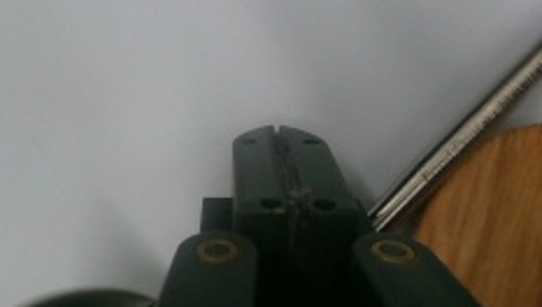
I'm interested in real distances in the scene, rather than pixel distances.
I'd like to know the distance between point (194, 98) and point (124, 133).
Approx. 1.9 centimeters.
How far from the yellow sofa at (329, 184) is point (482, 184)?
I don't see the yellow sofa anywhere in the frame.
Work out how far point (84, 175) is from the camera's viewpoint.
Approx. 11.6 centimeters.
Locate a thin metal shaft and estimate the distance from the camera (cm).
(536, 68), 11.6 centimeters
